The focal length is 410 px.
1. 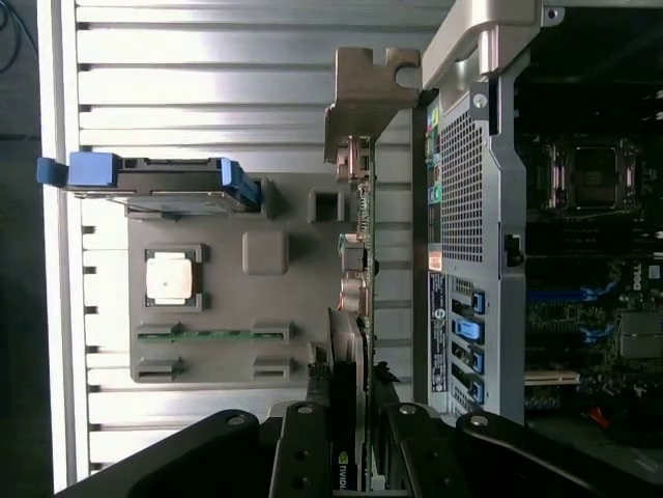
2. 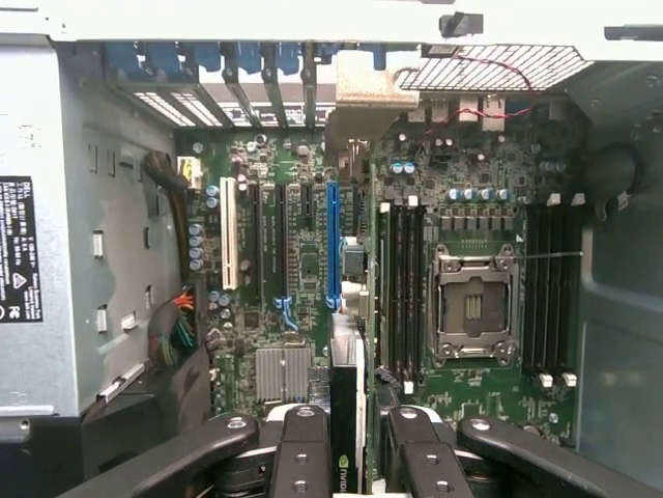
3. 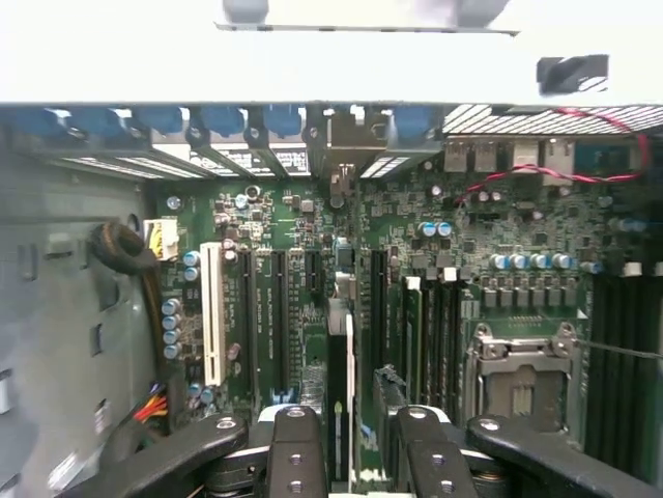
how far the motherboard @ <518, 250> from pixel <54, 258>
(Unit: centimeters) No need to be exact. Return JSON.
{"result_cm": 25}
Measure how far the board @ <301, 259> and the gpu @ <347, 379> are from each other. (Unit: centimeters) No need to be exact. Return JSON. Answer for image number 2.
{"result_cm": 21}
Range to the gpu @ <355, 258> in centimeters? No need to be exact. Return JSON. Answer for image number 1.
{"result_cm": 15}
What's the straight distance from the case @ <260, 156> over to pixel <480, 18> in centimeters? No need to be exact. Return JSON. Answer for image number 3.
{"result_cm": 19}
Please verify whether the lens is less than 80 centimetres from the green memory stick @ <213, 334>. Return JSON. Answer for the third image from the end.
{"result": true}
